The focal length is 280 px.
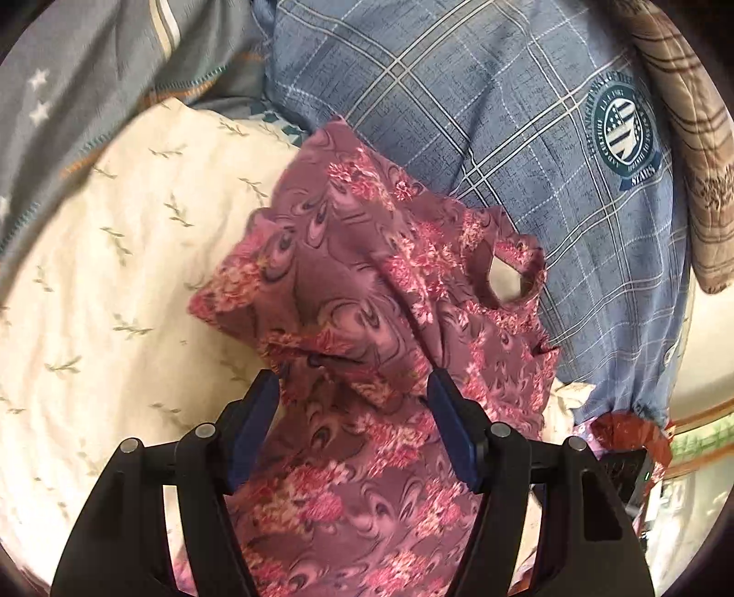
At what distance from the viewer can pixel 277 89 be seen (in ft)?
0.679

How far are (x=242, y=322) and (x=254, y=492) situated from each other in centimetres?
8.9

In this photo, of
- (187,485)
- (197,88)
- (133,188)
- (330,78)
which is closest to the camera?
(187,485)

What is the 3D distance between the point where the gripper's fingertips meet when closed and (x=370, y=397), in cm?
3.7

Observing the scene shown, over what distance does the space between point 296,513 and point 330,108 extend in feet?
1.024

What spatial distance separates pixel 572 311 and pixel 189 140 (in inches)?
19.22

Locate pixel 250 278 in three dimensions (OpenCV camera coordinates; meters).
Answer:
(-0.056, -0.012, 0.140)

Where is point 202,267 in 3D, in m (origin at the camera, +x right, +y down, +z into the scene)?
(-0.079, -0.018, 0.129)

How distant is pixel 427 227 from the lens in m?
0.234

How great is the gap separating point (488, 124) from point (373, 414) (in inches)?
10.59

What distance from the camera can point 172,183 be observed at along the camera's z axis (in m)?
0.126

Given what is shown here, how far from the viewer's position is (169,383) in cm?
10.3

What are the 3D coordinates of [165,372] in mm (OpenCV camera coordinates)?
(-86, 32, 103)

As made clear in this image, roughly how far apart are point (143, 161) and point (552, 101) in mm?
350

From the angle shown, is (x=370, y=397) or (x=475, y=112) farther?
(x=475, y=112)

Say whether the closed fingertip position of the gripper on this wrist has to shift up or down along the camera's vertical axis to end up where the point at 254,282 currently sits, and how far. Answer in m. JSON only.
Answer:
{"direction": "up", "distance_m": 0.045}

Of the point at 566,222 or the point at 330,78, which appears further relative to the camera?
the point at 566,222

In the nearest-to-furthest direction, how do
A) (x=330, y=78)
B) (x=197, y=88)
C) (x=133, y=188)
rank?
(x=133, y=188) < (x=197, y=88) < (x=330, y=78)

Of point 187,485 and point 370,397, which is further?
point 370,397

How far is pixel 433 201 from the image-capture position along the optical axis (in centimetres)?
24.1

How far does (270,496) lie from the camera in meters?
0.114

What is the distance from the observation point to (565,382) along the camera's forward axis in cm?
42.5

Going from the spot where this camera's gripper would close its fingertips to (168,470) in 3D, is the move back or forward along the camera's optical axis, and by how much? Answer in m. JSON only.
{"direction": "back", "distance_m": 0.072}

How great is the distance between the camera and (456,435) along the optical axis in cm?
8.0

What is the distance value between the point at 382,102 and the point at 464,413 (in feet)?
0.837

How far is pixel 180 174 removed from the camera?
0.129 m

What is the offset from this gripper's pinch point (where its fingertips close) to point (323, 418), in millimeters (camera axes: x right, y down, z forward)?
(-19, 30, 16)
